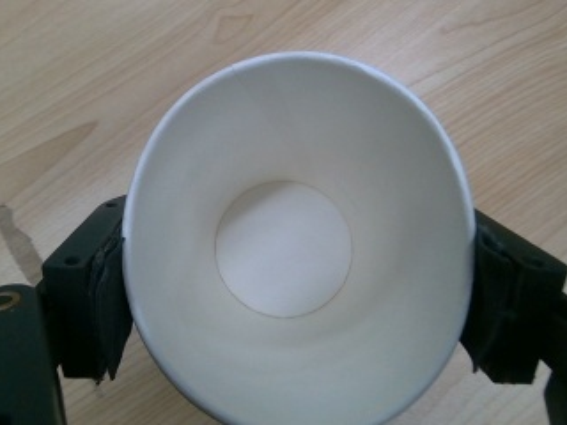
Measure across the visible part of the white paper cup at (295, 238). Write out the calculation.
Actual size ≈ 7.2 cm
Opposite edges: (126, 238), (472, 238)
Apparent size = 472 - 126 = 346 px
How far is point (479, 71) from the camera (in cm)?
17.2
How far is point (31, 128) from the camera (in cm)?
16.3
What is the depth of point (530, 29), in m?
0.18
